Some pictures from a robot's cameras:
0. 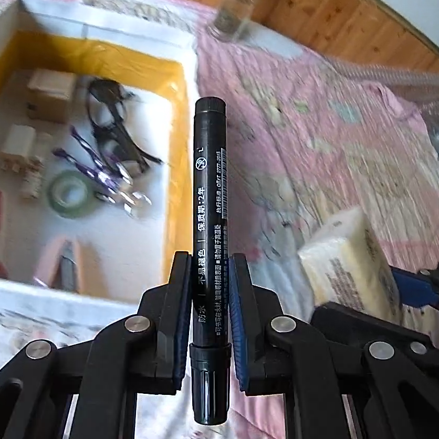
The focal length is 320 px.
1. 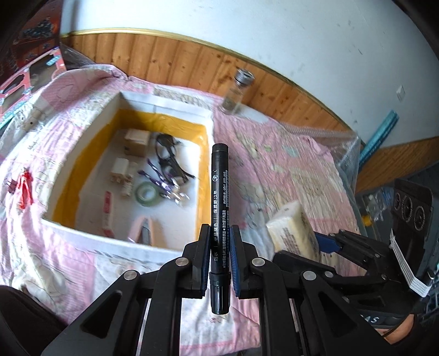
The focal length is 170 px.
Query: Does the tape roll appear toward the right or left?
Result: left
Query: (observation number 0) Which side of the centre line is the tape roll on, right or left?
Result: left
